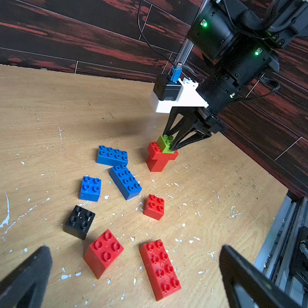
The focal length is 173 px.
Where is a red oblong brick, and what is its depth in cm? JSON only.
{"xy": [160, 269], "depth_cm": 23.3}
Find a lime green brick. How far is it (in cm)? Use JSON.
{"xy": [165, 141], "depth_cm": 34.9}
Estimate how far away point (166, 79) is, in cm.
24.3
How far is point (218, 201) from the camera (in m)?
0.42
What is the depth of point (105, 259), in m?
0.20
